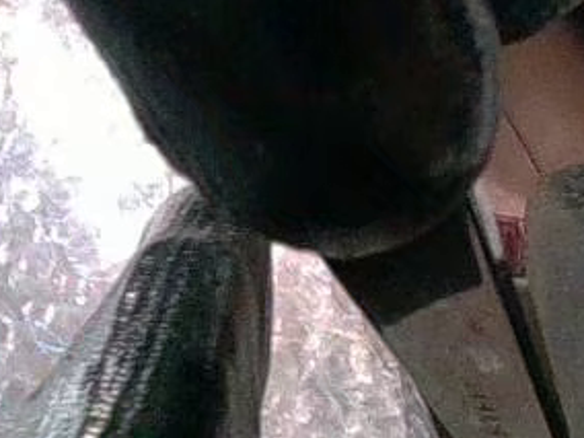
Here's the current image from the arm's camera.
Q: What's the depth to the spot at (x=418, y=315)? Measure in inches. Use a full sentence.
A: The spot at (x=418, y=315) has a depth from the camera of 3.2 inches.
Q: From the camera, how far is the spot at (x=155, y=334)? Measure in inches. Use a full sentence.
A: The distance between the lens and the spot at (x=155, y=334) is 2.6 inches.
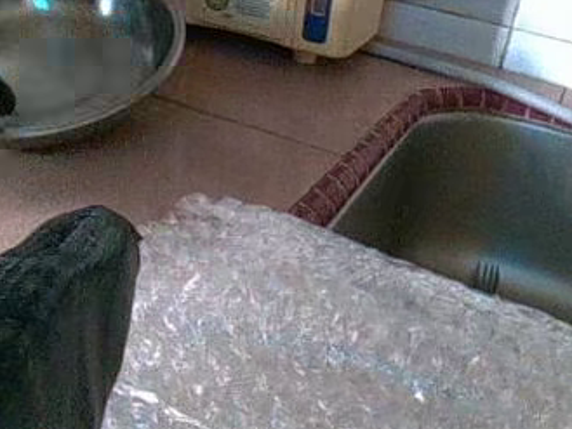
Q: What's the depth to the spot at (x=442, y=105)? Measure in inches. Use a full sentence.
A: The spot at (x=442, y=105) has a depth from the camera of 20.9 inches.
Q: From the camera, how far is the spot at (x=129, y=174)? Measure in inches. Use a full sentence.
A: The distance between the lens and the spot at (x=129, y=174) is 13.9 inches.
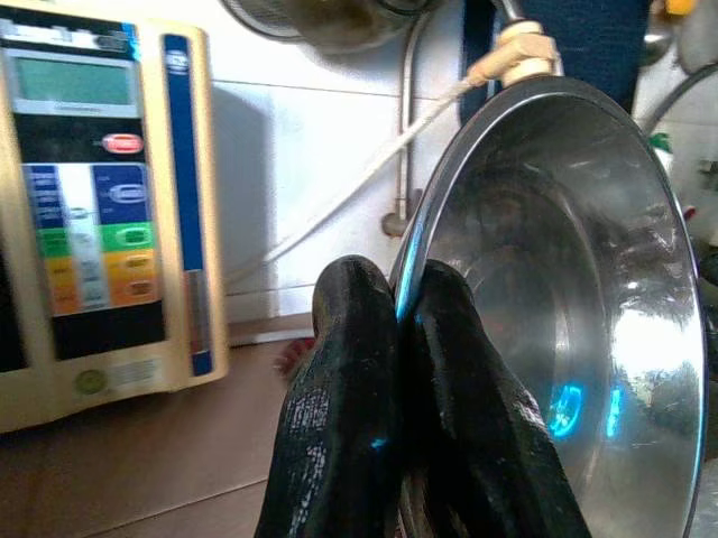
Q: What's the depth to the spot at (x=318, y=241)? Measure in inches. Use a full sentence.
A: The spot at (x=318, y=241) has a depth from the camera of 22.3 inches.
Q: From the camera, how far is the spot at (x=37, y=239)? Measure in inches. Use a full sentence.
A: The distance between the lens and the spot at (x=37, y=239) is 11.0 inches.
